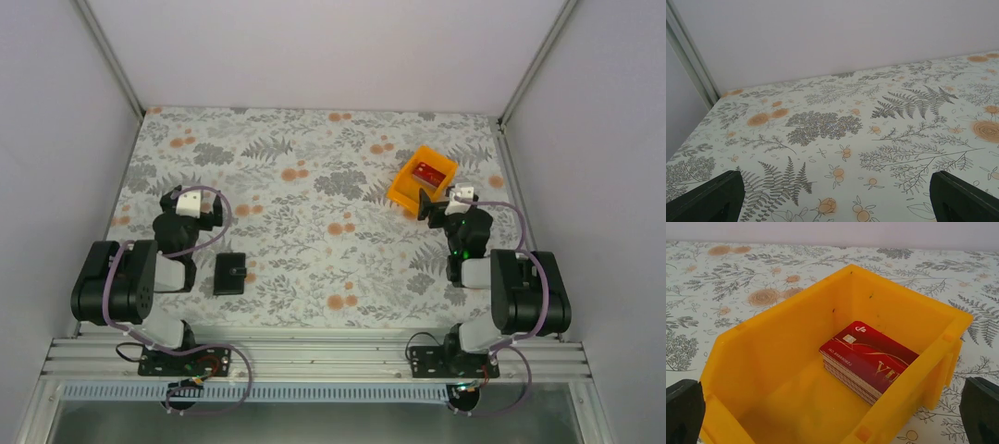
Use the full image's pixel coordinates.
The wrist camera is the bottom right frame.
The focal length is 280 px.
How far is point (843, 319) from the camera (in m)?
0.277
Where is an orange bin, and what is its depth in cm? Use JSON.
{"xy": [766, 351], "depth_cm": 21.8}
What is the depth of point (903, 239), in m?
0.464
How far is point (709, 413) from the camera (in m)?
0.183
